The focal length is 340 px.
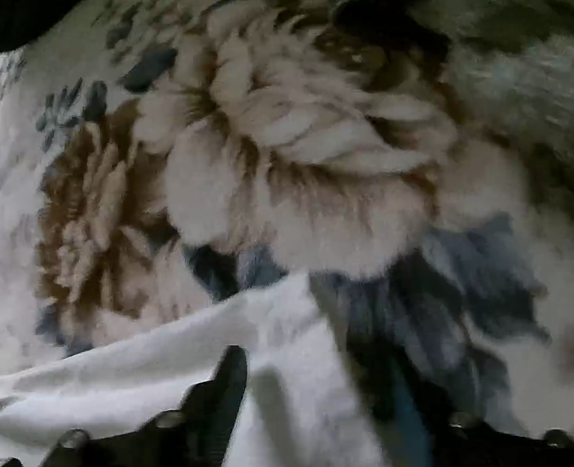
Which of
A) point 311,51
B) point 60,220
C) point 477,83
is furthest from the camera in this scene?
point 60,220

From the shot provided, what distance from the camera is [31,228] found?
9.21 inches

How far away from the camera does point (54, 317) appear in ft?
0.68

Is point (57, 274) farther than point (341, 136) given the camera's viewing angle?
Yes

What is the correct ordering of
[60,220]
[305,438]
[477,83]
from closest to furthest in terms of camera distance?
1. [477,83]
2. [305,438]
3. [60,220]

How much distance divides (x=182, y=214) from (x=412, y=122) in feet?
0.42

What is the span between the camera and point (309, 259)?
0.15 metres

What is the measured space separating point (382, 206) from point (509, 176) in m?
0.06

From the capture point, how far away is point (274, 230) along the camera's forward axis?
159mm

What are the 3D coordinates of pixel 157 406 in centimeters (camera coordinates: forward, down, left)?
(15.2, 8.9, 7.1)

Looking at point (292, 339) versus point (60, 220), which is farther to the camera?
point (60, 220)

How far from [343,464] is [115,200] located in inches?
7.81

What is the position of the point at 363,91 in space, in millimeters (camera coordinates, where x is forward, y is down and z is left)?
(160, -74, -38)

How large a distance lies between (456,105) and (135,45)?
0.24m

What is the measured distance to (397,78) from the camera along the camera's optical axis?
0.16m

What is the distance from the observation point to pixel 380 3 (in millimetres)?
143

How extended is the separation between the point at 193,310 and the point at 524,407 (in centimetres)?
16.9

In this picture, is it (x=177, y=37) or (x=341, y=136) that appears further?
(x=177, y=37)

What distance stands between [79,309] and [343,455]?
190 mm

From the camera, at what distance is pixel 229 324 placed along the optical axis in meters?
0.15

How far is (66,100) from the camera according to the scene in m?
0.25

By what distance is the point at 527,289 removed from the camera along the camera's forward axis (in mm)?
119

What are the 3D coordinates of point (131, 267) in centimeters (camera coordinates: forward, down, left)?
(18.4, 1.8, 9.2)
